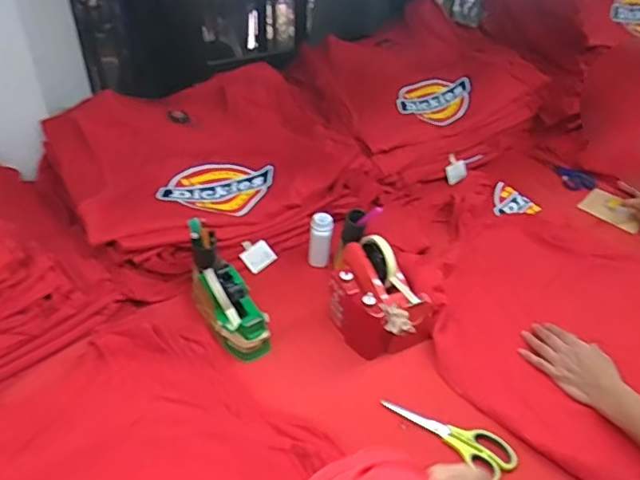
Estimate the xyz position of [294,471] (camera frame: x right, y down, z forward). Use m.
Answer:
(-0.032, 0.287, 0.672)

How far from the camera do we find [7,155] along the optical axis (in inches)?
40.59

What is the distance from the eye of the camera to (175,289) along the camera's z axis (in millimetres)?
906

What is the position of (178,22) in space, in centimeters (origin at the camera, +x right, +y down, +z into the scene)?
(-41.6, -63.8, 159.5)

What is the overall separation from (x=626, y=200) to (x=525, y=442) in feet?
2.035

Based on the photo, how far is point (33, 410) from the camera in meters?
0.711

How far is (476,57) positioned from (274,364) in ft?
2.690

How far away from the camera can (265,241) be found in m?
0.982

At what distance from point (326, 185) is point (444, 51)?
463 mm

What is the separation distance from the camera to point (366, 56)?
4.178 ft

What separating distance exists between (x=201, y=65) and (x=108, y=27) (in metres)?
0.296

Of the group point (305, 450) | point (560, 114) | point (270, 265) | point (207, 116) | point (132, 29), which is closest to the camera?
point (305, 450)

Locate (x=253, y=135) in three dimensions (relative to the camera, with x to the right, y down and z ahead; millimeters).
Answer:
(-133, -207, 1082)

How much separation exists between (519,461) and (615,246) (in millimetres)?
533

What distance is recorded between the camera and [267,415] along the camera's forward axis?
74.6cm

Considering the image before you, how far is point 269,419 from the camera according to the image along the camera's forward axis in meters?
0.741

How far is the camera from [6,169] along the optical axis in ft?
3.289

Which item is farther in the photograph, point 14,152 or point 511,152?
point 511,152

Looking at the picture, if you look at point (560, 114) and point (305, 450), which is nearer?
point (305, 450)

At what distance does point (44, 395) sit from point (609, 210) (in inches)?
43.13

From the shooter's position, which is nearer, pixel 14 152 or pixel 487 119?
pixel 14 152

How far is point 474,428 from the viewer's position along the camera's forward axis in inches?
30.04

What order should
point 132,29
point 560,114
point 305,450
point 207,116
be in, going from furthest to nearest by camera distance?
point 132,29 → point 560,114 → point 207,116 → point 305,450
